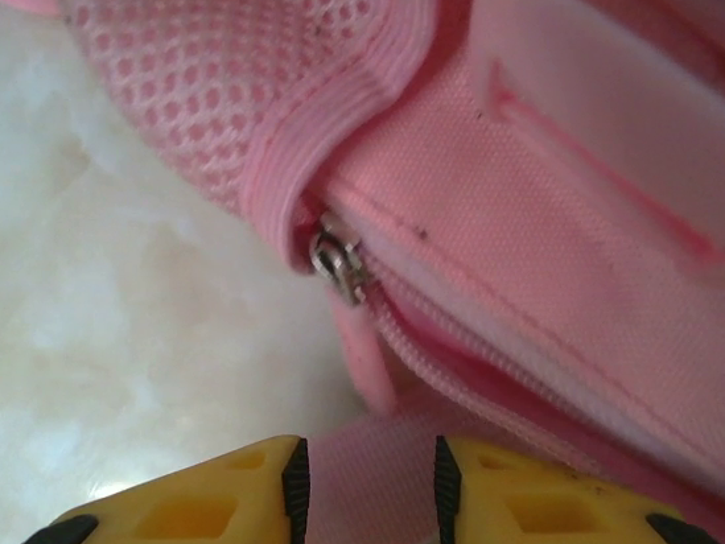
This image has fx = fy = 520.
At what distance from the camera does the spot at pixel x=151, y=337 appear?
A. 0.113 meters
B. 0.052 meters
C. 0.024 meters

A. 0.113 meters

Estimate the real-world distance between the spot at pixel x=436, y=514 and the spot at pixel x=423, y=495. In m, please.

0.004 meters

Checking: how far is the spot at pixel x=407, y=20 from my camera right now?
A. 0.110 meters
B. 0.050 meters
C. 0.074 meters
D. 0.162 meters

C. 0.074 meters

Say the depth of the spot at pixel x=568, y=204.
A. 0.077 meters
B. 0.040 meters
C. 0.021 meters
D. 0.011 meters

A. 0.077 meters

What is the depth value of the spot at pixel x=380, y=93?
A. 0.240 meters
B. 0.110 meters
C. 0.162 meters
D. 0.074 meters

D. 0.074 meters

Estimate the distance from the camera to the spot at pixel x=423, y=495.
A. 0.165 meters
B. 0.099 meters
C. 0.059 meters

B. 0.099 meters

